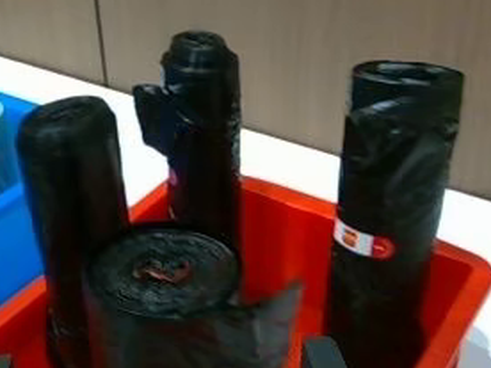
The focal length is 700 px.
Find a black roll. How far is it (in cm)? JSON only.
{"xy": [187, 112], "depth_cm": 34.0}
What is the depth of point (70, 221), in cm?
28.0
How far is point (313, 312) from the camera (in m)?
0.391
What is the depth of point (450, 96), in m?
0.278
